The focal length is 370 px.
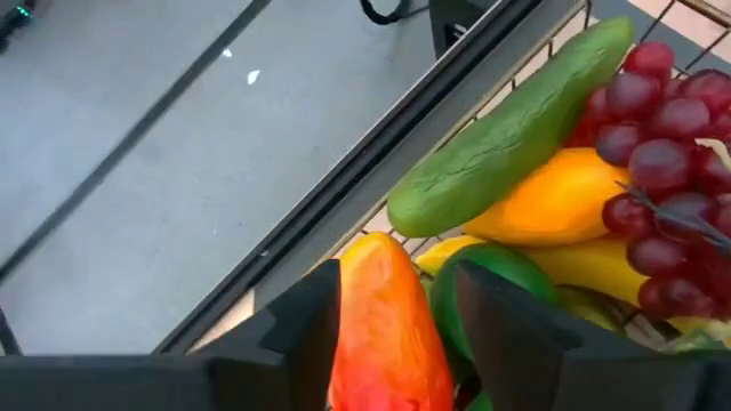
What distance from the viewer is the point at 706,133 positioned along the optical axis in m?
0.123

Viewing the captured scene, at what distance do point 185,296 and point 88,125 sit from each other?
0.957 metres

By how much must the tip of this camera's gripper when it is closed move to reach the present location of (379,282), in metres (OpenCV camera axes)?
(-0.005, 0.016, 0.064)

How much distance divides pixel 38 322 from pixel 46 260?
0.254m

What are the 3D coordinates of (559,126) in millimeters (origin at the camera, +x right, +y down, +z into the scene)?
(90, -39, 174)

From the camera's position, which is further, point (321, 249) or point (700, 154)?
point (321, 249)

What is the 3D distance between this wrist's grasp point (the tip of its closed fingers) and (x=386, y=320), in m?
0.065

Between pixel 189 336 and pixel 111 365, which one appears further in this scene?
pixel 189 336

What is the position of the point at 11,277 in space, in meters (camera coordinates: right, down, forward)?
(-1.564, 0.304, 1.605)

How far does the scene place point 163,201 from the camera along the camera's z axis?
1.452 meters

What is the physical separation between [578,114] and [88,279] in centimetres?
183.6

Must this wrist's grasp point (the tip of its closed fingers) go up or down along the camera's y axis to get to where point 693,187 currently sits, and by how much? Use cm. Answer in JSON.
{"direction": "up", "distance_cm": 2.6}

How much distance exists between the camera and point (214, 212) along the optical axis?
137.8cm

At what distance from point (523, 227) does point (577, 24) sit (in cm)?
21.7

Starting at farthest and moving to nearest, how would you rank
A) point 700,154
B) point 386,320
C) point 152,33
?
point 152,33
point 386,320
point 700,154

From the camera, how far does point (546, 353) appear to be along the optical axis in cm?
6.1

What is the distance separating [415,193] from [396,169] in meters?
0.153

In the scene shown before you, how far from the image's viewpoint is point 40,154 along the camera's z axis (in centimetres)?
169.6

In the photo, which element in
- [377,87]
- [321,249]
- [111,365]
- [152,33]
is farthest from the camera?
[152,33]

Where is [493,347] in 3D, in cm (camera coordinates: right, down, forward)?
(2.8, 3.1, 8.1)

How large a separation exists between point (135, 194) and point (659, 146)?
1729 mm

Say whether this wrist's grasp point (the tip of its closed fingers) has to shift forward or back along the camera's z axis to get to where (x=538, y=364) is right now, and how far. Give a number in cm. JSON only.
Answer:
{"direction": "back", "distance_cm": 4.6}

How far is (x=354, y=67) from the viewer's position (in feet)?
4.350

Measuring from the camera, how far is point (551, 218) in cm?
18.2

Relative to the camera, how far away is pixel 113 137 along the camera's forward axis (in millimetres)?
1589

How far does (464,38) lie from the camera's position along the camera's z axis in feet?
1.002

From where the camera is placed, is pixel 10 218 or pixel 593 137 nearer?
pixel 593 137
